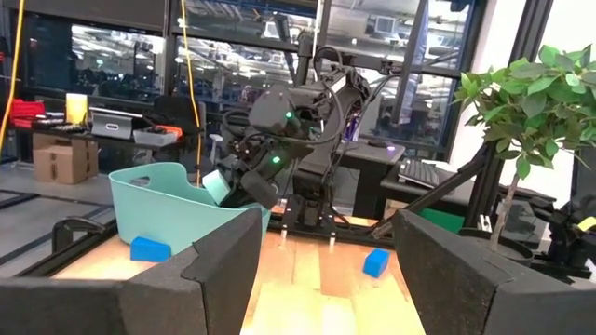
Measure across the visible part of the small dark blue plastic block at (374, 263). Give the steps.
Physical span: about 5.7 cm
Opposite edges: (369, 275), (382, 249)
Span in pixels = sqrt((382 - 369)^2 + (275 - 249)^2) = 29 px
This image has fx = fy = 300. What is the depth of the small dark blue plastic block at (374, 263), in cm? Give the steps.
Depth = focal length * physical span / span in pixels = 300 * 5.7 / 29 = 59.0 cm
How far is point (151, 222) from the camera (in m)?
0.484
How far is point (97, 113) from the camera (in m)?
1.724
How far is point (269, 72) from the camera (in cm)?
331.8
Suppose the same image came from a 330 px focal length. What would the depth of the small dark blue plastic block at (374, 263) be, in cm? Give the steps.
Depth = focal length * physical span / span in pixels = 330 * 5.7 / 29 = 64.9 cm
